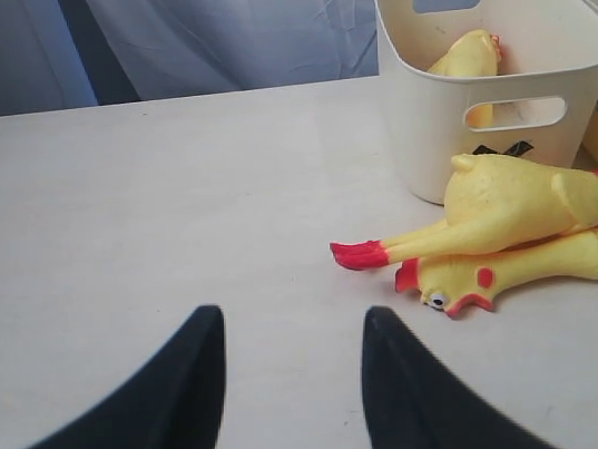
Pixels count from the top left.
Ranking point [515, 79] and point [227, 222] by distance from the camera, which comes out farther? point [227, 222]
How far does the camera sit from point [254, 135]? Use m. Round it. 0.64
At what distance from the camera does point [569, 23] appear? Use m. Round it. 0.51
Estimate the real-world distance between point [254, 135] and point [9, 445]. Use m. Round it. 0.39
